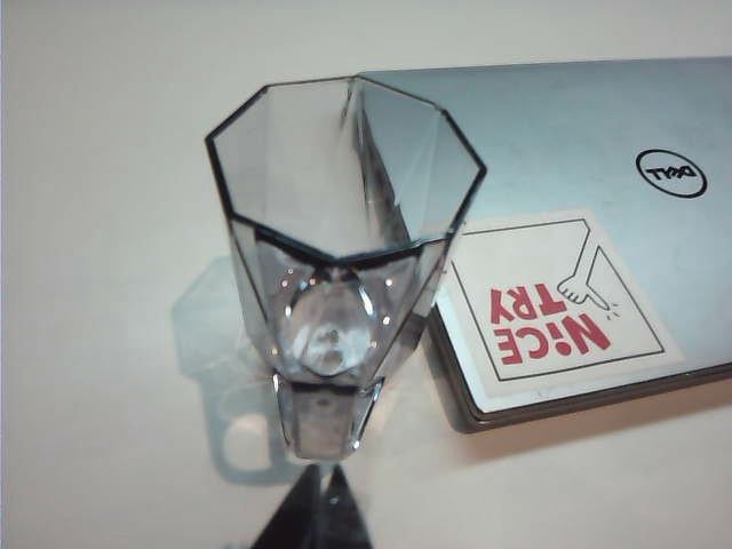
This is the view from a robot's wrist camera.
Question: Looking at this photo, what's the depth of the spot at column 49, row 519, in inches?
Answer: 6.9 in

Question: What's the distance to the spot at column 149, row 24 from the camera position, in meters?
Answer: 0.371 m

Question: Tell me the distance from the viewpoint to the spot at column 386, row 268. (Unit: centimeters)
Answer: 13.0 cm

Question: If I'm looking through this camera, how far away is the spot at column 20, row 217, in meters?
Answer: 0.253 m

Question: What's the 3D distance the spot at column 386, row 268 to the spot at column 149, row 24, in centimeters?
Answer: 34.1 cm

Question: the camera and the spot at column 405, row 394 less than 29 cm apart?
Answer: yes

